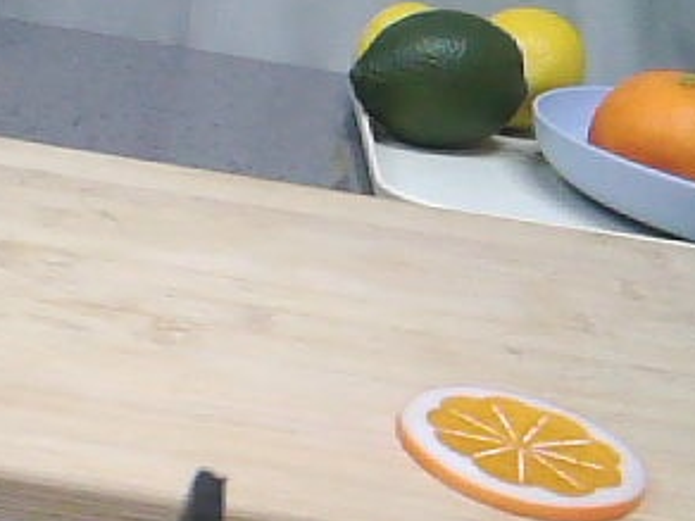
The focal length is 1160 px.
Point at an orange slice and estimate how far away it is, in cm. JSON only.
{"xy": [517, 453], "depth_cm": 28.1}
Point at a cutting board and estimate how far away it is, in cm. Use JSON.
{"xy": [41, 334], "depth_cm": 31.3}
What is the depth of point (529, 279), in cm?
40.5
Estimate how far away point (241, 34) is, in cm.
76.4
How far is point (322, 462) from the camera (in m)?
0.273
